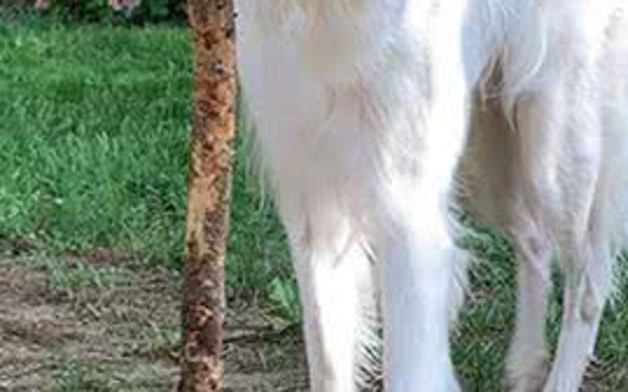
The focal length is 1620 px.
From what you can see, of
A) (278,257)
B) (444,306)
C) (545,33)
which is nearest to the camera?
(444,306)

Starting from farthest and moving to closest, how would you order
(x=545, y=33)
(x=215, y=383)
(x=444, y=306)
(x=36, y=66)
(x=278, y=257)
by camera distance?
(x=36, y=66)
(x=278, y=257)
(x=545, y=33)
(x=444, y=306)
(x=215, y=383)

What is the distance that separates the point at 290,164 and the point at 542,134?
82 centimetres

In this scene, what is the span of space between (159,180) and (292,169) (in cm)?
190

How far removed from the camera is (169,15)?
696 centimetres

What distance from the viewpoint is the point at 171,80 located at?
18.6ft

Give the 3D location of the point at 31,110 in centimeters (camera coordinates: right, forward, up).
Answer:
(-90, 520, 27)

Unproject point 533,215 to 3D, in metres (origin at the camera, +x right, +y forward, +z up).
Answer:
(0.46, 3.38, -0.04)

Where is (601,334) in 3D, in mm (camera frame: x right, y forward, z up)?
(644, 3638, -311)

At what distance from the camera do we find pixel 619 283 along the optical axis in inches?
148

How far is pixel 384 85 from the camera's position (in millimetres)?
2562

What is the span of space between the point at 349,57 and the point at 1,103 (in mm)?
2936

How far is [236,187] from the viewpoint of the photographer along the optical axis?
4.58 m

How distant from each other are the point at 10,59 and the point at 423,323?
147 inches

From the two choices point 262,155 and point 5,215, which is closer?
point 262,155

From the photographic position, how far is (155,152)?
15.6 ft

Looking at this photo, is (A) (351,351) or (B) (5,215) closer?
(A) (351,351)

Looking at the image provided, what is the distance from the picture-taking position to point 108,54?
6104 mm

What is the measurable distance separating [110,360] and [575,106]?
1.12m

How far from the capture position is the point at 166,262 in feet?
13.2

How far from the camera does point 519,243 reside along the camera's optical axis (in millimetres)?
3411

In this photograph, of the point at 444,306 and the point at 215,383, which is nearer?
the point at 215,383

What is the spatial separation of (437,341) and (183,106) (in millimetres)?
2854
